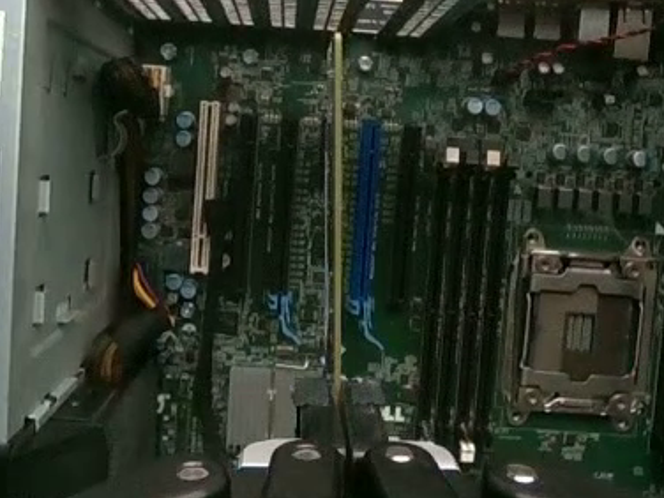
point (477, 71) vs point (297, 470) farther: point (477, 71)
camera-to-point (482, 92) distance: 355 millimeters
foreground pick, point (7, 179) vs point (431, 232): point (7, 179)
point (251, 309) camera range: 362 millimeters
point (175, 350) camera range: 362 millimeters
